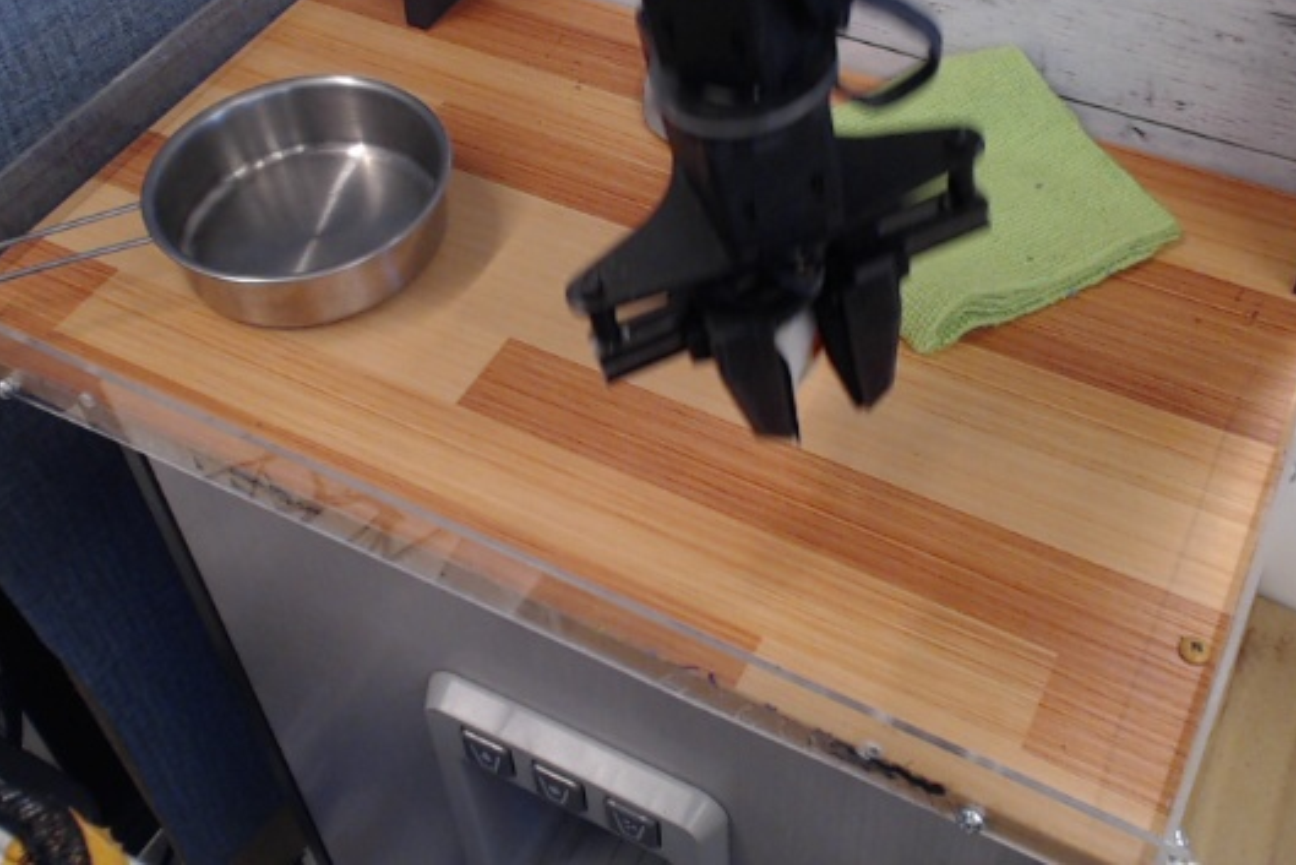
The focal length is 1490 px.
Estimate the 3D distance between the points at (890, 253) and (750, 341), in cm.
3.9
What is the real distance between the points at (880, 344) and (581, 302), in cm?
7.8
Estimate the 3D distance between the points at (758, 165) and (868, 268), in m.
0.046
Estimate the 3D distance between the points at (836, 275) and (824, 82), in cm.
6.9
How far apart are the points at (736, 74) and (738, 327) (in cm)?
6.9
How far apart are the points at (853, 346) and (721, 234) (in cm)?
5.5
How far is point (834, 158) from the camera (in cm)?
32.3
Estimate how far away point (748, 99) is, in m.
0.301
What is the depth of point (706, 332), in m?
0.351
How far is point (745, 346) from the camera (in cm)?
34.8
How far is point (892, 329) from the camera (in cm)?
36.3
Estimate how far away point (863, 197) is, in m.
0.341
